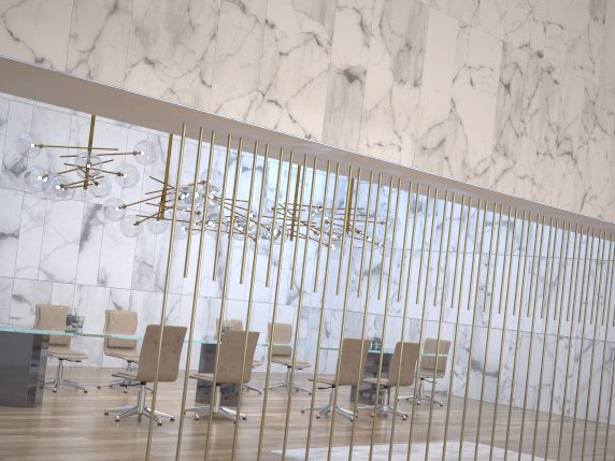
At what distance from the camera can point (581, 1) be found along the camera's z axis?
353 inches

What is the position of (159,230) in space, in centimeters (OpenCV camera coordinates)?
(-181, 0, 1166)

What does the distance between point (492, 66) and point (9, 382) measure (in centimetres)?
566

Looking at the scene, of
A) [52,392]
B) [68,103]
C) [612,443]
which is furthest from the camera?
[612,443]

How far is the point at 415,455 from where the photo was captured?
9.12 m

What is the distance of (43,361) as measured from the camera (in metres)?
9.94

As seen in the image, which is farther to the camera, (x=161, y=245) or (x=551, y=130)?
(x=161, y=245)

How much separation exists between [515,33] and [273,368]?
10206mm

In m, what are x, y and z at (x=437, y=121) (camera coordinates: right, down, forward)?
(1.01, -0.85, 7.52)

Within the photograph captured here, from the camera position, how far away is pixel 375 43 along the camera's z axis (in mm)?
6990

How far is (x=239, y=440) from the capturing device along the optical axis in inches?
355

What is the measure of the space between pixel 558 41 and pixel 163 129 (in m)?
3.93

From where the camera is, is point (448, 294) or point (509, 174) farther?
point (448, 294)

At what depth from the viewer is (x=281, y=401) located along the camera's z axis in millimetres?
12711

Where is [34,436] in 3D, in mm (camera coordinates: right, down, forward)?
(-2313, 1751, 8014)

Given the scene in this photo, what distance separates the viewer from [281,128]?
6.36 m

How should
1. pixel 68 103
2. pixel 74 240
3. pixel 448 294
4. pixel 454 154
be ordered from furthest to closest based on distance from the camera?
1. pixel 448 294
2. pixel 74 240
3. pixel 454 154
4. pixel 68 103

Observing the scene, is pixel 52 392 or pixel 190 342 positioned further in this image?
pixel 52 392

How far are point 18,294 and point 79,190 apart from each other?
1.81 metres

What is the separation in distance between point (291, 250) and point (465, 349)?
361 cm

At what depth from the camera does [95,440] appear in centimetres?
817

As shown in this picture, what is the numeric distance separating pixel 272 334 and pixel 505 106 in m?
3.00

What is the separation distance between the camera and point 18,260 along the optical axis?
13.7m
